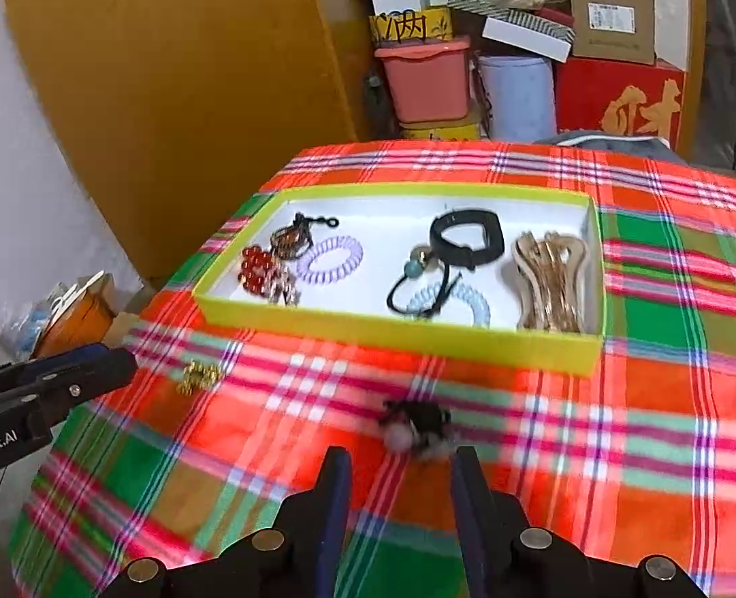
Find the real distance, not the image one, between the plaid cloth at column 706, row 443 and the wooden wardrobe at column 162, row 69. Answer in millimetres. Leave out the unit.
1035
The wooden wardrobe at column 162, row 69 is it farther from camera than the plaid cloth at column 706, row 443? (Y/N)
Y
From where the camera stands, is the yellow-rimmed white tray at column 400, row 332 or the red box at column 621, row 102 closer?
yellow-rimmed white tray
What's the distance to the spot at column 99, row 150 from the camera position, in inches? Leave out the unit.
35.4
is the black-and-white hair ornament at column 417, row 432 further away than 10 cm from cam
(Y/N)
Y
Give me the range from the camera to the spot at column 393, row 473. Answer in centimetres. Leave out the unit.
19.8
